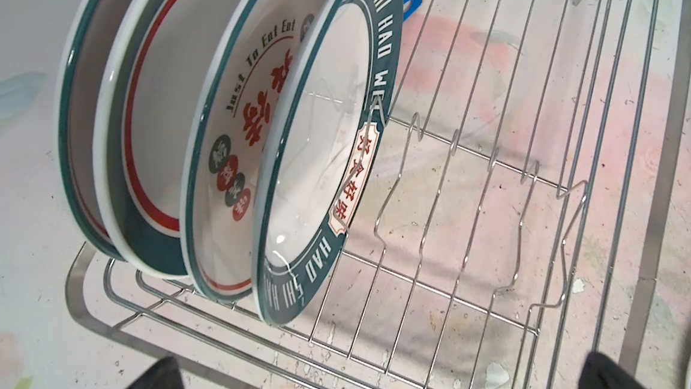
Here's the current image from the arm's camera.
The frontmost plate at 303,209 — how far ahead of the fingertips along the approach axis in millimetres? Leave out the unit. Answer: 159
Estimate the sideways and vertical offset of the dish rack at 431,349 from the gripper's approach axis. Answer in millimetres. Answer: 46 right, then 195 down
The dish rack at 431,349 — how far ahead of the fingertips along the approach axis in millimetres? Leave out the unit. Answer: 155
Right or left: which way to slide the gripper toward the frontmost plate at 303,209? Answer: left
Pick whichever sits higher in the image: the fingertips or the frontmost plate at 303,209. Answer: The frontmost plate at 303,209.
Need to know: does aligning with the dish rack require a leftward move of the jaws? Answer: No.
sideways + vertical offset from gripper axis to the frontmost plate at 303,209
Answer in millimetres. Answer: 46 left, then 71 down
